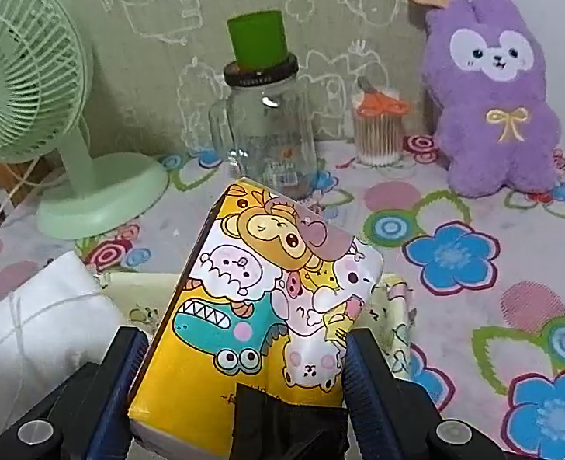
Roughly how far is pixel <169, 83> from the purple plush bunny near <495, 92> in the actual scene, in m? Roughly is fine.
about 0.39 m
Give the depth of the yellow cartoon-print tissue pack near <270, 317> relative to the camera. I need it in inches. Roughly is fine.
about 4 in
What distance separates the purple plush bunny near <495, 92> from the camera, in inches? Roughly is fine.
about 16 in
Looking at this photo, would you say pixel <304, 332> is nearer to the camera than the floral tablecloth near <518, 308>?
yes
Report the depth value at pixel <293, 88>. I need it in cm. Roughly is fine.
about 44 cm
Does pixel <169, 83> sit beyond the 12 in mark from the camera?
yes
